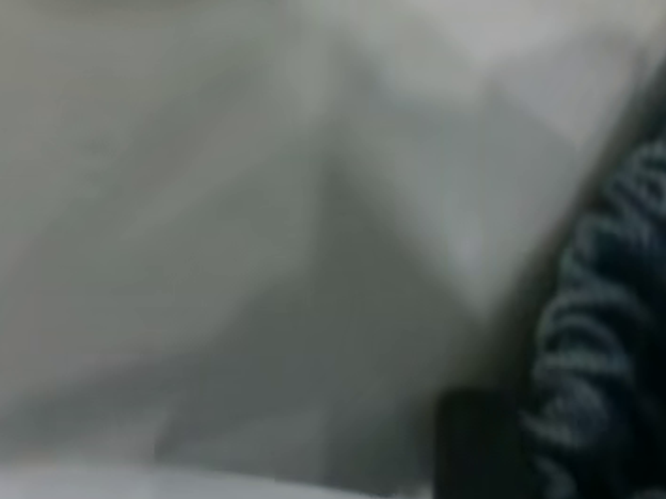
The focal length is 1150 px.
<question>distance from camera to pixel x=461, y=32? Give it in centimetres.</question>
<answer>Roughly 11.3 cm.</answer>
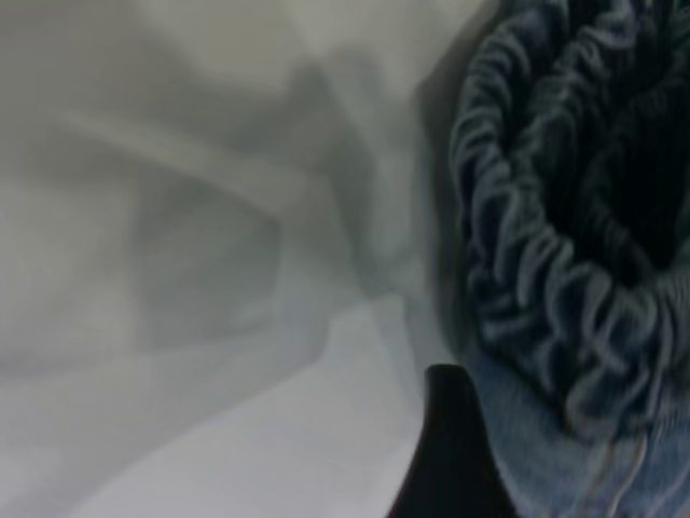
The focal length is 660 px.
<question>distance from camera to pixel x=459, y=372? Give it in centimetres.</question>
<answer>Roughly 12.0 cm.</answer>
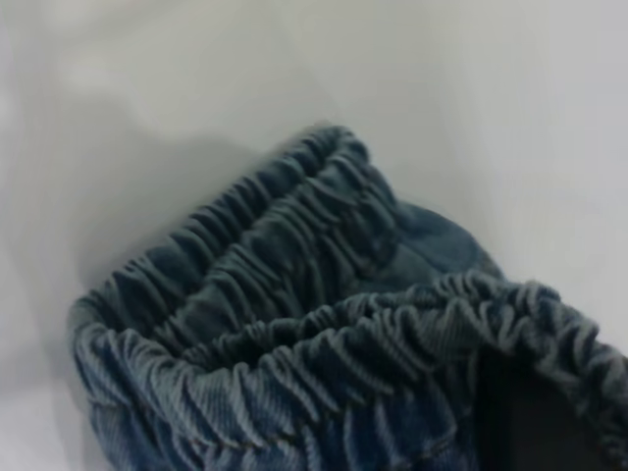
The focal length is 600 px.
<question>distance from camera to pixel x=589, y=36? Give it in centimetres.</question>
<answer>Roughly 29.9 cm.</answer>
